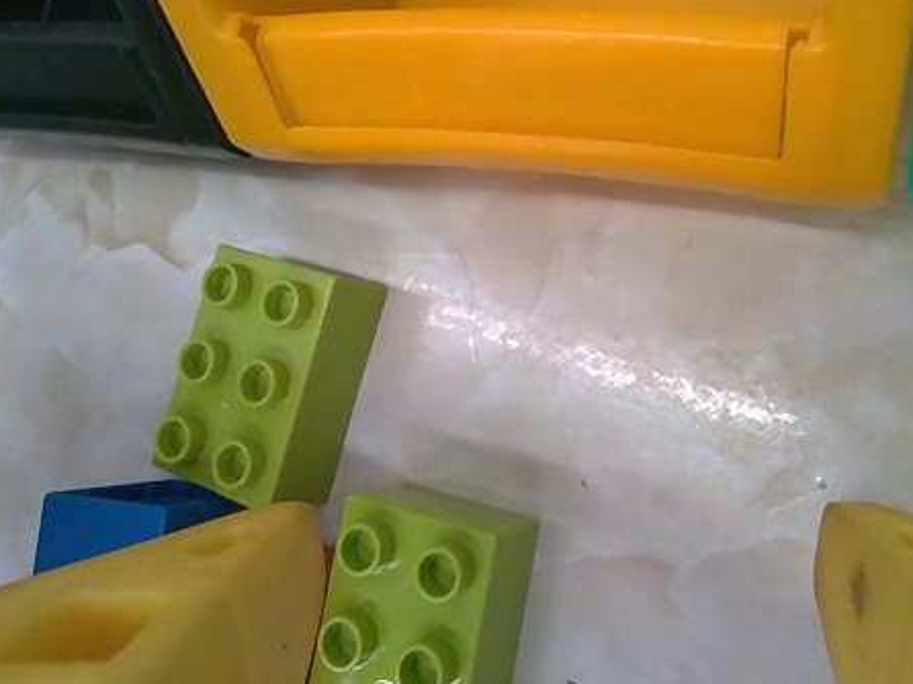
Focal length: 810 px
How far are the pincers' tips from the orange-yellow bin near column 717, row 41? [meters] The orange-yellow bin near column 717, row 41 is 0.069 meters away.
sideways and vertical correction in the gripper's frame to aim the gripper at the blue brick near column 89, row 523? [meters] The gripper should go 0.091 meters left and 0.042 meters down.
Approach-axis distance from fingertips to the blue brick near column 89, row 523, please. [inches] 1.8 inches more.
